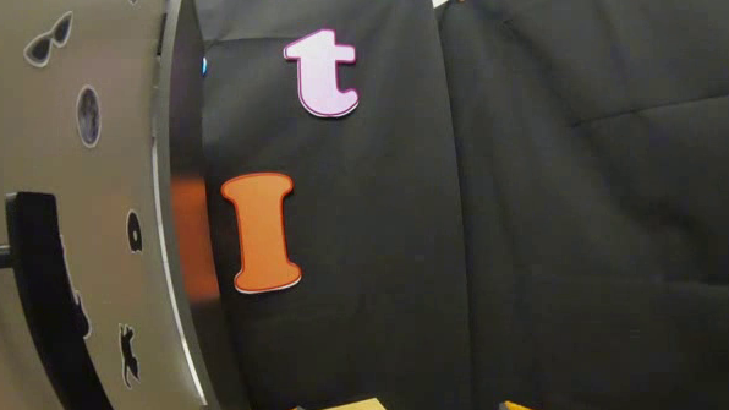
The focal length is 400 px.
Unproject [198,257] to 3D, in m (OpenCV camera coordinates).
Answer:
(-0.243, 0.083, 0.531)

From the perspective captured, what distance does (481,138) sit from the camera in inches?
41.69

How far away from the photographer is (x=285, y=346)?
0.94m

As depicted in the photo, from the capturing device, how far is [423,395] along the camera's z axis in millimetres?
1017

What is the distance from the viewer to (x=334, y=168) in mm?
1016

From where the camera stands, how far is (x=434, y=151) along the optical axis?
1.09m

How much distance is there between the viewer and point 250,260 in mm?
933

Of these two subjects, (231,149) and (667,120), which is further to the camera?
(231,149)

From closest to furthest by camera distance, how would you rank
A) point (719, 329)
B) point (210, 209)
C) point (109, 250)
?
point (109, 250) < point (719, 329) < point (210, 209)

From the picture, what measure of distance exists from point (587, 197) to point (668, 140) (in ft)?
0.76

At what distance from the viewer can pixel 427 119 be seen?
109.7 centimetres

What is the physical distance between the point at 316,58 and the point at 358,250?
2.013ft

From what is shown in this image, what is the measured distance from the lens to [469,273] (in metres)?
1.09

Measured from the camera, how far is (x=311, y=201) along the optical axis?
39.10 inches

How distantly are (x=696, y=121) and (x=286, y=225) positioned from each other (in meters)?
0.93

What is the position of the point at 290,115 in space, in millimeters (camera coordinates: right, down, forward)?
(-196, -267, 994)

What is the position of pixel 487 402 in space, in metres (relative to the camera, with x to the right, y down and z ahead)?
(0.360, 0.665, 0.990)

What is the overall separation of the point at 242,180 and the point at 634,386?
3.387ft

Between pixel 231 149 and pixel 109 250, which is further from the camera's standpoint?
pixel 231 149

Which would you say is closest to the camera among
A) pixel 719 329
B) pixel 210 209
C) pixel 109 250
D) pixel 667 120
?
pixel 109 250

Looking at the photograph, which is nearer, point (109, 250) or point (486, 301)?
point (109, 250)

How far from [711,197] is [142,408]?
2.623 ft

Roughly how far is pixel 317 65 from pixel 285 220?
0.49 metres
